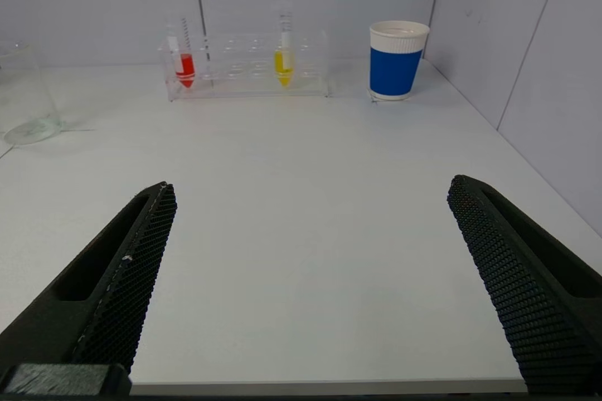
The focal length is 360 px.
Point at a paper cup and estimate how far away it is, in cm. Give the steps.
Position in the image: (399, 37)
Edge pixels: (370, 60), (419, 60)
Size in the image = 419 - 370 = 49 px
True size ~ 6.4 cm
Distance = focal length * true size / size in the image = 360 * 6.4 / 49 = 47.0 cm
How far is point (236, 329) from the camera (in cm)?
23.6
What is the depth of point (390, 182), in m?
0.361
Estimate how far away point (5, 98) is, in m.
0.407
